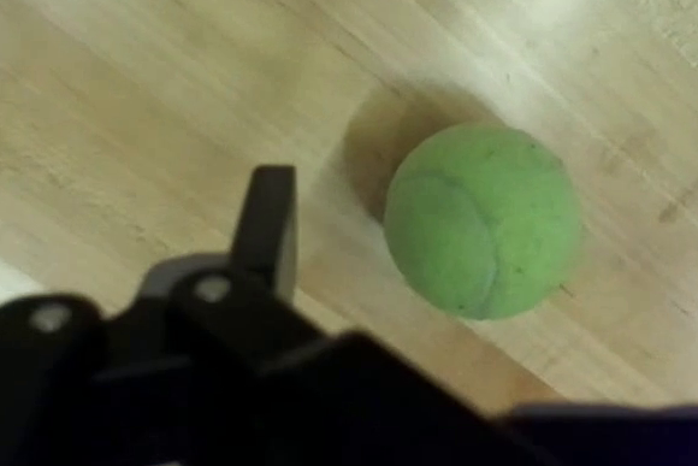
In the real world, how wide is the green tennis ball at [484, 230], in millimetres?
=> About 61 mm
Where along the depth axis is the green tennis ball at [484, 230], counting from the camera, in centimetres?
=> About 26.4 cm
